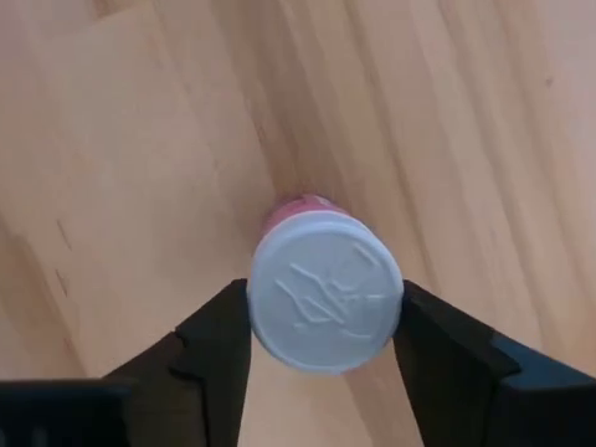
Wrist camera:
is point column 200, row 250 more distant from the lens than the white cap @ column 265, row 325 Yes.
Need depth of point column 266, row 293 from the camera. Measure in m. 0.096
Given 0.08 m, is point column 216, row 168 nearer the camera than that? No.
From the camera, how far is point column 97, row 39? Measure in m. 0.157
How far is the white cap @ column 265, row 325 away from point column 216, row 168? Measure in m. 0.088
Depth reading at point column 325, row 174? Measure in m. 0.168
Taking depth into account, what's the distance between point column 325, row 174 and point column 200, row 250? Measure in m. 0.063
